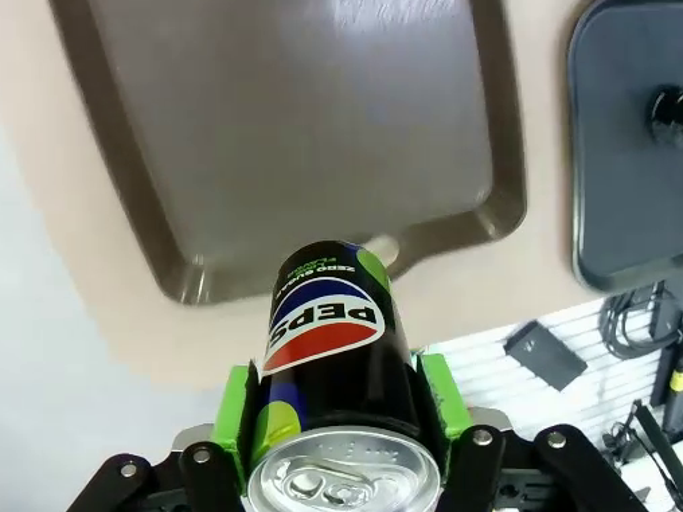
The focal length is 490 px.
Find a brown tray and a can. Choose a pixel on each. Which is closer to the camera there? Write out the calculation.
Brown tray: pixel (293, 74), depth: about 31.4 cm
Can: pixel (344, 468), depth: about 10.8 cm
Depths: 10.8 < 31.4
Closer: can
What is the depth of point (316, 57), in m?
0.308
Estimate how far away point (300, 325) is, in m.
0.149
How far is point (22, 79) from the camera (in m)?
0.315
